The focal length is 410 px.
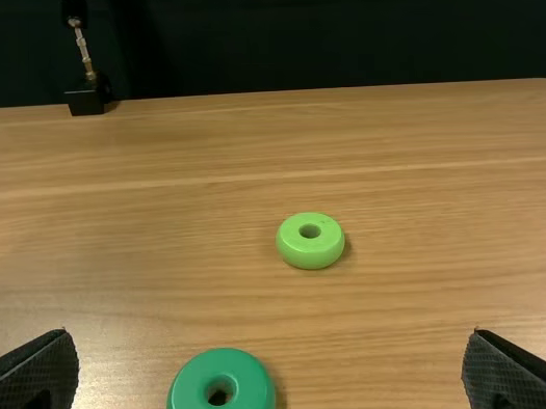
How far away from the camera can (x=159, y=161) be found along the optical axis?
44.9 centimetres

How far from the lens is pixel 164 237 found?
345 mm

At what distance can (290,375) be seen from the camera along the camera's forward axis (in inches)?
9.47

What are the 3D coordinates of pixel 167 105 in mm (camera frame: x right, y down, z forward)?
(-150, -142, 574)

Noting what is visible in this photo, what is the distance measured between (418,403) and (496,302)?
0.333 ft

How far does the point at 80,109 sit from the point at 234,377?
1.560 feet

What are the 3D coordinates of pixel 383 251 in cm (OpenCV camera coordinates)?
(8.8, 3.8, 32.3)

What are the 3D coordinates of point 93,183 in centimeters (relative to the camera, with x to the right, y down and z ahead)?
(-18.8, -2.2, 41.9)

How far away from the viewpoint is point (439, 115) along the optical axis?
0.52m

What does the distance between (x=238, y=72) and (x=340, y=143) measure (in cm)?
31.8

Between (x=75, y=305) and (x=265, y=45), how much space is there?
0.54 meters

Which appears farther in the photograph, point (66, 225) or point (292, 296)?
point (66, 225)

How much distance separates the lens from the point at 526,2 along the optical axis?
652mm

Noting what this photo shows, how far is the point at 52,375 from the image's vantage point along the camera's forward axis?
85 mm

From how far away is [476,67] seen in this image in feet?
2.33

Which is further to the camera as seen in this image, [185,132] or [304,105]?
[304,105]

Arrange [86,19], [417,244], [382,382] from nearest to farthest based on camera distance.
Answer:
[382,382], [417,244], [86,19]

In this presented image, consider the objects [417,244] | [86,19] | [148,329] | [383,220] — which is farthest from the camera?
[86,19]

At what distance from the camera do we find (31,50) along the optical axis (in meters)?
0.68

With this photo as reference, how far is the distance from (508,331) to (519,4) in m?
0.62

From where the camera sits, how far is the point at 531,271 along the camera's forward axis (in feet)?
0.99

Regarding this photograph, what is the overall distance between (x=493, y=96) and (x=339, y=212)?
360mm
